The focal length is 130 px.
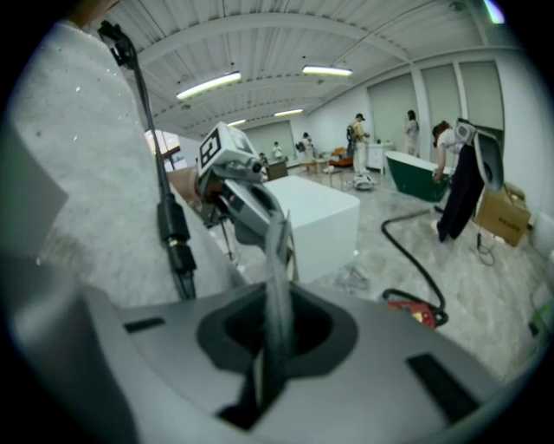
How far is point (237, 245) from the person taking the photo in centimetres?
168.5

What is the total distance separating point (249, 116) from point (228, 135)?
6.46 metres

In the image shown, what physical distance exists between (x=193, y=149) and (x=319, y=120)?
20.413 ft

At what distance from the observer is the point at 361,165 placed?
3002 millimetres

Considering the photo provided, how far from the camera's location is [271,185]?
174.9 centimetres

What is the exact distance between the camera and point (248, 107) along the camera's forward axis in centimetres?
384.6

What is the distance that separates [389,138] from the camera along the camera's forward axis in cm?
265.8

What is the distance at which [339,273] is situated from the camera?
1003 millimetres

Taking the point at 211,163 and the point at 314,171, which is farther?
the point at 314,171

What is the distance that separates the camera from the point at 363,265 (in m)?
0.98

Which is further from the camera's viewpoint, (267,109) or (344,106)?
(267,109)

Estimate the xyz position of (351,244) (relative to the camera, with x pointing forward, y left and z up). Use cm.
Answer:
(99.4, -59.5, -22.1)

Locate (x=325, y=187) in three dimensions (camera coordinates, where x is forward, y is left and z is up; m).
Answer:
(1.200, -0.430, 0.298)

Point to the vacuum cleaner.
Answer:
(415, 311)

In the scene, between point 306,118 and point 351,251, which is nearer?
point 351,251

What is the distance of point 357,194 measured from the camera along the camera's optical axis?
224.3cm

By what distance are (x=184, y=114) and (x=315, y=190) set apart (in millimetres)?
4540

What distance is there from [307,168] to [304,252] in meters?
4.27
